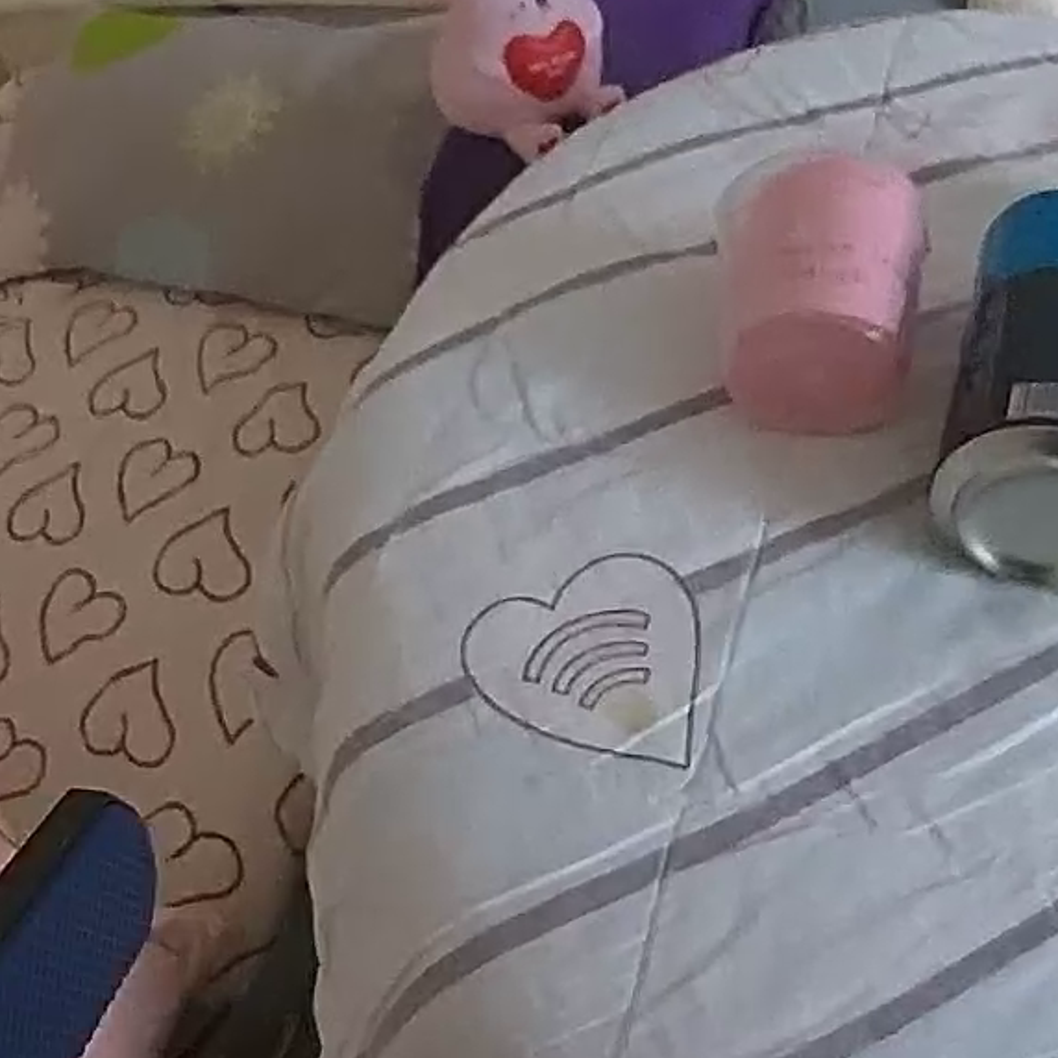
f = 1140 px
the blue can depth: 268 mm
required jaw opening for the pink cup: 56 mm
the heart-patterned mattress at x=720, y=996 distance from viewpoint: 237 mm
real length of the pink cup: 85 mm
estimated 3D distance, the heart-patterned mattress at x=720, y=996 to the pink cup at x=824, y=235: 206 mm
